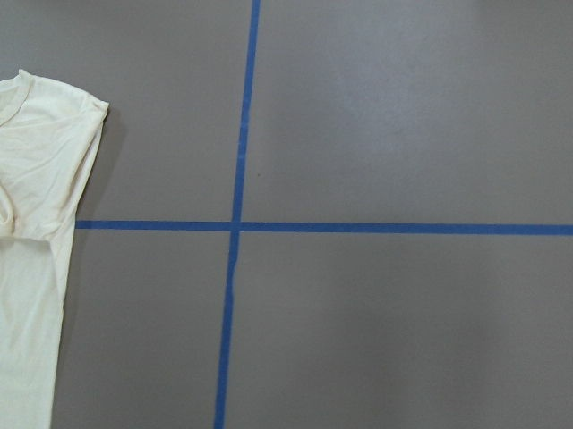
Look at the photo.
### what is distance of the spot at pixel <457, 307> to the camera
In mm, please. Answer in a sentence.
It's about 374 mm away.

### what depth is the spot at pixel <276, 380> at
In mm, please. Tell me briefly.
Approximately 384 mm.

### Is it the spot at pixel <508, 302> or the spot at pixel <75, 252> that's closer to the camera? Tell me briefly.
The spot at pixel <508, 302>.

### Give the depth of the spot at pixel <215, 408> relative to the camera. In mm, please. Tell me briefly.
About 386 mm from the camera.

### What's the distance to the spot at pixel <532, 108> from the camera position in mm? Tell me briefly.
About 410 mm from the camera.

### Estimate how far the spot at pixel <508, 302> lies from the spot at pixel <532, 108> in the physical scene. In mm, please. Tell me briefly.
194 mm

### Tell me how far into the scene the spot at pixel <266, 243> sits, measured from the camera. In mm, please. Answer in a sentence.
The depth is 420 mm.

